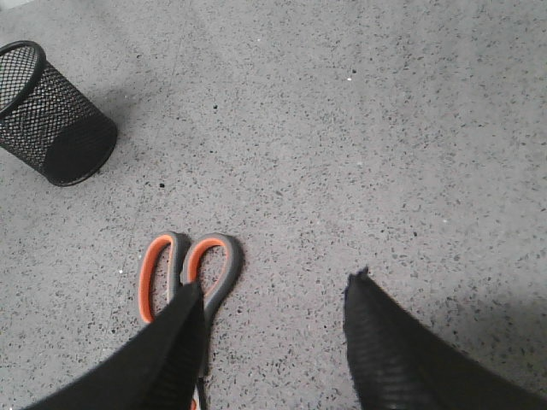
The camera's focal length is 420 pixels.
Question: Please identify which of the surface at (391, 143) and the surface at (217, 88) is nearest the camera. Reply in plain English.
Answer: Looking at the surface at (391, 143) and the surface at (217, 88), the camera sits closer to the surface at (391, 143).

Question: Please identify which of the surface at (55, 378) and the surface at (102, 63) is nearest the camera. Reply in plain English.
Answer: Looking at the surface at (55, 378) and the surface at (102, 63), the camera sits closer to the surface at (55, 378).

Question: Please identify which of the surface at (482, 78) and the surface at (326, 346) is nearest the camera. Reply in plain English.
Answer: Looking at the surface at (482, 78) and the surface at (326, 346), the camera sits closer to the surface at (326, 346).

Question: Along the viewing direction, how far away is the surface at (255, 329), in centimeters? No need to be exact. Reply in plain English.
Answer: Along the camera's viewing axis, the surface at (255, 329) is 26 cm out.

